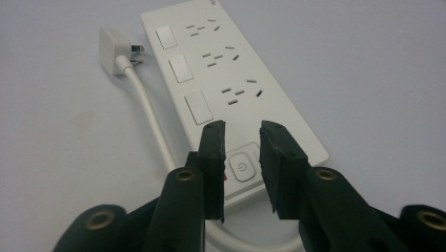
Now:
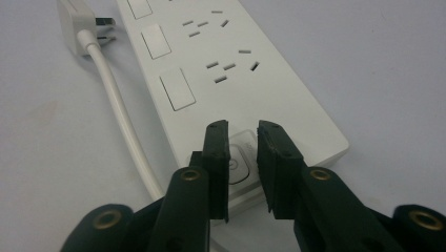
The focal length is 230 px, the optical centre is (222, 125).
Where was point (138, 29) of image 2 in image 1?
[166, 58]
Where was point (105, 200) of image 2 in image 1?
[136, 193]
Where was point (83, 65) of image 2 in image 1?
[115, 83]
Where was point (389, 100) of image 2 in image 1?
[362, 124]
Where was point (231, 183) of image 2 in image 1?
[241, 180]
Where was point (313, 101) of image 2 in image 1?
[303, 122]
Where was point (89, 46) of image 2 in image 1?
[127, 69]
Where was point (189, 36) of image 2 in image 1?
[208, 66]
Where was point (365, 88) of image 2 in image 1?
[344, 114]
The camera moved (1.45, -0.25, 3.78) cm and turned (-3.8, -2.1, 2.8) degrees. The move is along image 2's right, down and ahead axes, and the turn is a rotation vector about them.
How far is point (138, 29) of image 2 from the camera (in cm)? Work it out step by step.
Same point in image 1: (166, 58)
Lens distortion: small
Corrected for the turn = (166, 58) rotated by (3.8, 2.1, -2.8) degrees = (170, 44)
Shift in x = 170 - 138 = 32 px
Pixels from centre = 170 - 222 = -52 px
Depth = (focal length · move right - pixels from centre · move ahead) / shift = (230 · 1.45 - (-52) · 3.78) / 32 = (333.5 - (-196.56)) / 32 = 530.06 / 32 = 16.6 cm
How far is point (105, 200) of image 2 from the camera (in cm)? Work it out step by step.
Same point in image 1: (136, 193)
Lens distortion: small
Corrected for the turn = (136, 193) rotated by (3.8, 2.1, -2.8) degrees = (150, 180)
Shift in x = 150 - 105 = 45 px
Pixels from centre = 150 - 222 = -72 px
Depth = (focal length · move right - pixels from centre · move ahead) / shift = (230 · 1.45 - (-72) · 3.78) / 45 = (333.5 - (-272.16)) / 45 = 605.66 / 45 = 13.5 cm
